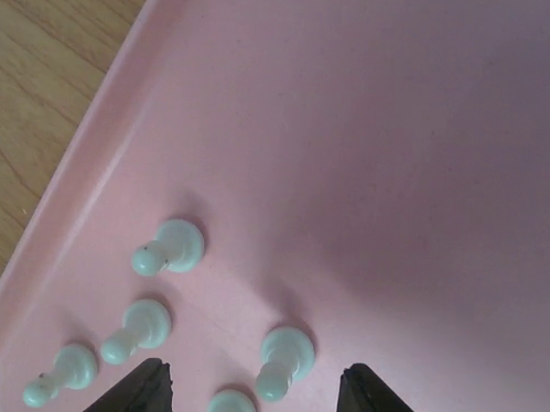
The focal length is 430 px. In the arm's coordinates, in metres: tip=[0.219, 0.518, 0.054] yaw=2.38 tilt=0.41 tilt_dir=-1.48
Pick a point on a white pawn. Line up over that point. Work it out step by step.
White pawn: at (73, 371)
Spot straight below the gripper: (291, 334)
Error right in the image: about -0.074 m
Error up in the image: about -0.022 m
Image right, in the arm's axes = (cos(yaw), sin(yaw)) = (cos(2.38), sin(2.38)) = (-0.724, 0.690)
Image up, in the arm's axes = (-sin(yaw), cos(yaw)) = (-0.690, -0.724)
Move = error right * image right + error up * image up = -0.074 * (-0.724, 0.690) + (-0.022) * (-0.690, -0.724) = (0.069, -0.035) m
New position = tip + move = (0.219, 0.518) + (0.069, -0.035) = (0.288, 0.483) m
Length of the move = sqrt(0.069^2 + (-0.035)^2) = 0.077 m
Lined up to begin with (within 0.02 m)? 0.077 >= 0.02, so no
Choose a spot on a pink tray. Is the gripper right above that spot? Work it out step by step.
Pink tray: at (381, 137)
Spot straight below the gripper: (291, 334)
Error right in the image: about 0.021 m
Error up in the image: about 0.055 m
Image right, in the arm's axes = (cos(yaw), sin(yaw)) = (cos(2.38), sin(2.38)) = (-0.724, 0.690)
Image up, in the arm's axes = (-sin(yaw), cos(yaw)) = (-0.690, -0.724)
Move = error right * image right + error up * image up = 0.021 * (-0.724, 0.690) + 0.055 * (-0.690, -0.724) = (-0.053, -0.025) m
New position = tip + move = (0.219, 0.518) + (-0.053, -0.025) = (0.166, 0.493) m
Length of the move = sqrt((-0.053)^2 + (-0.025)^2) = 0.059 m
Lined up (within 0.02 m)? 0.059 >= 0.02, so no
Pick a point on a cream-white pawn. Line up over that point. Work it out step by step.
Cream-white pawn: at (147, 322)
Spot straight below the gripper: (291, 334)
Error right in the image: about -0.045 m
Error up in the image: about -0.001 m
Image right, in the arm's axes = (cos(yaw), sin(yaw)) = (cos(2.38), sin(2.38)) = (-0.724, 0.690)
Image up, in the arm's axes = (-sin(yaw), cos(yaw)) = (-0.690, -0.724)
Move = error right * image right + error up * image up = -0.045 * (-0.724, 0.690) + (-0.001) * (-0.690, -0.724) = (0.033, -0.030) m
New position = tip + move = (0.219, 0.518) + (0.033, -0.030) = (0.252, 0.488) m
Length of the move = sqrt(0.033^2 + (-0.030)^2) = 0.045 m
Lined up to begin with (within 0.02 m)? 0.045 >= 0.02, so no
